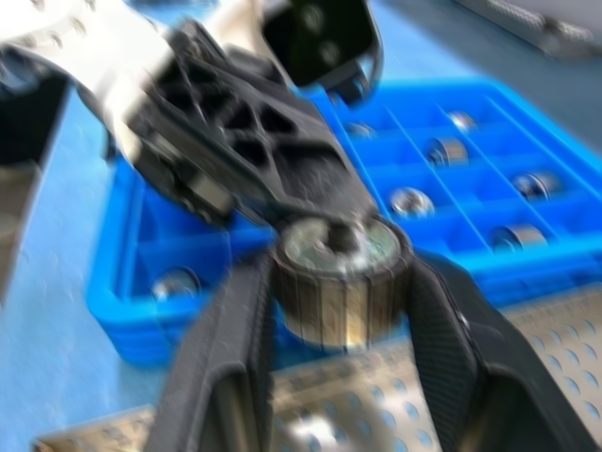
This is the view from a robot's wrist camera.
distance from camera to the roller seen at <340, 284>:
3.1 inches
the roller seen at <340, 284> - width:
1.2 inches
